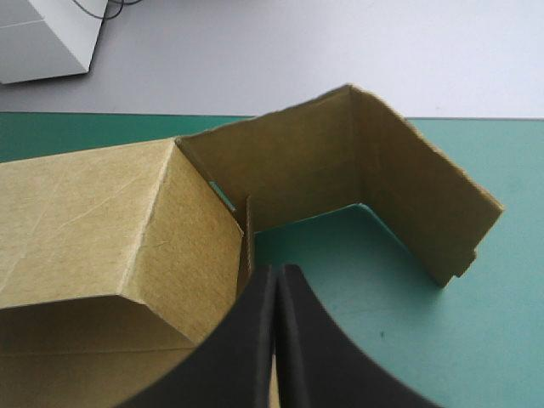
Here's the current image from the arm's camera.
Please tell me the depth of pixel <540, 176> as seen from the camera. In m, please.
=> 0.373
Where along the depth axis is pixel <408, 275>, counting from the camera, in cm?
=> 35.3
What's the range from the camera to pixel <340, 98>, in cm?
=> 27.1
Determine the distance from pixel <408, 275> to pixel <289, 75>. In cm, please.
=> 26.0
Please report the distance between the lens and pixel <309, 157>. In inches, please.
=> 12.4
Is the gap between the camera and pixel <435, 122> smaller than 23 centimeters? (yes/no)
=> No.
